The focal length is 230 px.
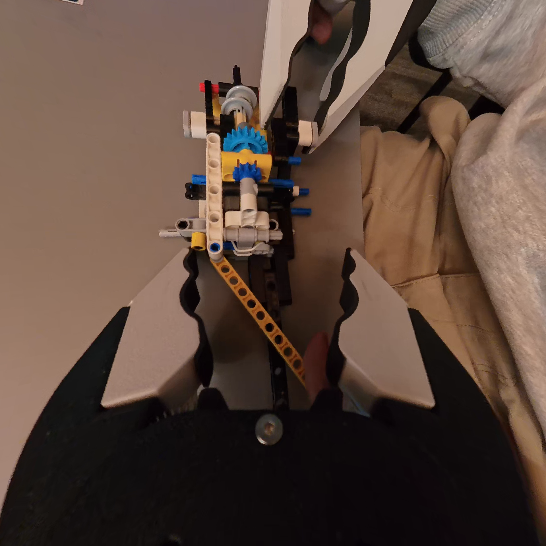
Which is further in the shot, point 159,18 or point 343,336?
point 159,18

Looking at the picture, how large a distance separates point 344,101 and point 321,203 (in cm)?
6.3

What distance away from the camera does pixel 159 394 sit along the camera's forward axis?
0.198ft

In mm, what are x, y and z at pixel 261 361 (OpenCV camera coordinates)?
(-7, 55, 141)

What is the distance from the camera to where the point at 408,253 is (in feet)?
0.642

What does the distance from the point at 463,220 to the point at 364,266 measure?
0.102 m

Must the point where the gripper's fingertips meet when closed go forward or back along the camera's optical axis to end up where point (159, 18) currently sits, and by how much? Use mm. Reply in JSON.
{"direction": "forward", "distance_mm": 37}

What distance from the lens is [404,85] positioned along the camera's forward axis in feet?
4.252

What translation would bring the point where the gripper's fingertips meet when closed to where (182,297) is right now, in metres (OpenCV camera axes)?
(-0.037, 0.024, -0.060)

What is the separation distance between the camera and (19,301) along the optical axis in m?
0.125

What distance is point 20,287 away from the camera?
0.415ft

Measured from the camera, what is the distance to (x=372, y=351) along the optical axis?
7.2 centimetres

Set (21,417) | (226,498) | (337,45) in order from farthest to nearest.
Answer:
(337,45) → (21,417) → (226,498)

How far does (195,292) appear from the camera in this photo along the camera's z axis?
4.26 inches

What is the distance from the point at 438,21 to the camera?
208 mm

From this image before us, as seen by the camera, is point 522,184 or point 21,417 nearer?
point 21,417

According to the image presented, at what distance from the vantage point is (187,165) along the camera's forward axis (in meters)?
0.163

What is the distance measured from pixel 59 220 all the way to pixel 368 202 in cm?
23.4

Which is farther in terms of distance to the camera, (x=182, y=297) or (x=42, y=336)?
(x=42, y=336)

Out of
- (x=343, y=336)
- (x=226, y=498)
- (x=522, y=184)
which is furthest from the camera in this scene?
(x=522, y=184)

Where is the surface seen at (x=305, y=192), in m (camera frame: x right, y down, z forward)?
(0.024, -0.059, 0.169)

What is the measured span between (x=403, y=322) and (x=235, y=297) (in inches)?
3.78

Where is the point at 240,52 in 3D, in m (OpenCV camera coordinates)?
(-0.028, -0.190, 0.197)

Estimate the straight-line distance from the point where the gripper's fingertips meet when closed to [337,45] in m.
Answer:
0.227

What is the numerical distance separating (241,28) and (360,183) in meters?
0.176

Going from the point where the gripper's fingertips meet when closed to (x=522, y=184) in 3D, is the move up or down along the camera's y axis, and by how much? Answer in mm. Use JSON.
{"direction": "up", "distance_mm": 38}

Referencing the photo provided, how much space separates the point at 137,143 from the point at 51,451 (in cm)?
17.6
